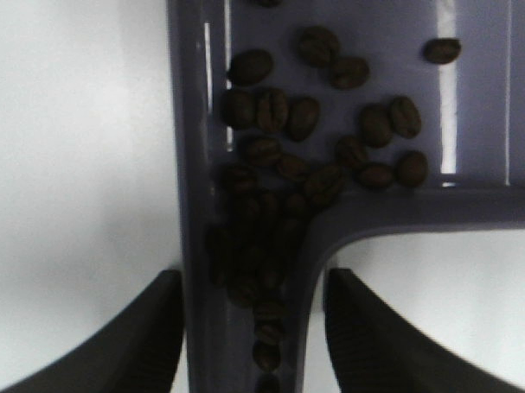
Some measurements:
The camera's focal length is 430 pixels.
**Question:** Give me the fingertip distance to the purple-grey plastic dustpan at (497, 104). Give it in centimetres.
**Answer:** About 8.3 cm straight-line.

